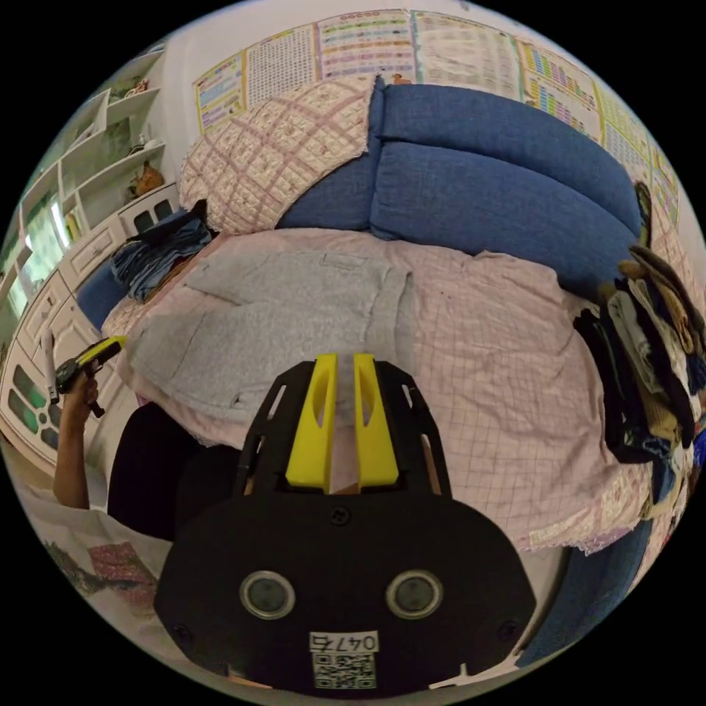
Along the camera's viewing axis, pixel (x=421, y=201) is 615 mm out.
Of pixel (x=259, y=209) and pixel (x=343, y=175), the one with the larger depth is pixel (x=259, y=209).
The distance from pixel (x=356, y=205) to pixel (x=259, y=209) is 498 mm.
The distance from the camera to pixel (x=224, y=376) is 418 mm.
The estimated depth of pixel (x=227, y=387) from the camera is 399 mm.
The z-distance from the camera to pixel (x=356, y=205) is 761 mm.
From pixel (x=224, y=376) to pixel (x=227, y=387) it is 36 mm.
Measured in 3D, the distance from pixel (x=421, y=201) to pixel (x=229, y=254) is 896 mm.
